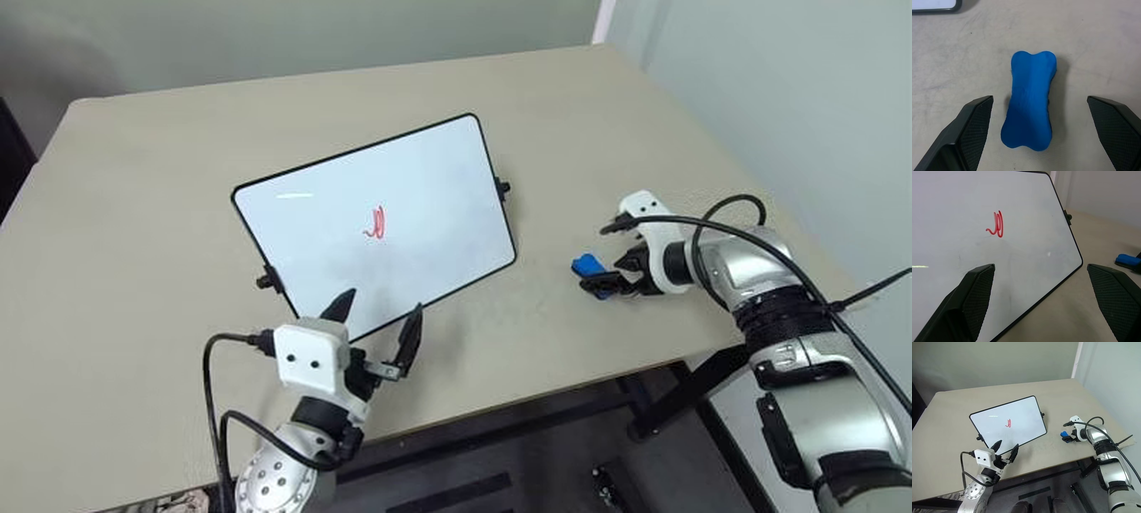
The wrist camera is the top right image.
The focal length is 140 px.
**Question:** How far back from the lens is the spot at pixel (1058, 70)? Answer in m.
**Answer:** 0.118

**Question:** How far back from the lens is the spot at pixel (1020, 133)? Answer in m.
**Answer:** 0.094

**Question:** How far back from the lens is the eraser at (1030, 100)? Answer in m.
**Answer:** 0.100

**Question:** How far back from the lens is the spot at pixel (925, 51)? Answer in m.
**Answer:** 0.138

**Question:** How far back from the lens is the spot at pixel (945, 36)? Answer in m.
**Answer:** 0.139

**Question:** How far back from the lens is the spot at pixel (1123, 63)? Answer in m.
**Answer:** 0.113

